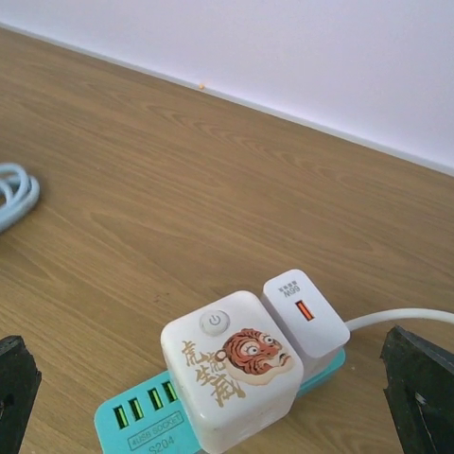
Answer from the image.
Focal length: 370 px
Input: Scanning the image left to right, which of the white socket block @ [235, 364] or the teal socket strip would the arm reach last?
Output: the white socket block
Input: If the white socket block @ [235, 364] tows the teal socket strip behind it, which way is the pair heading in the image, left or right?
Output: right
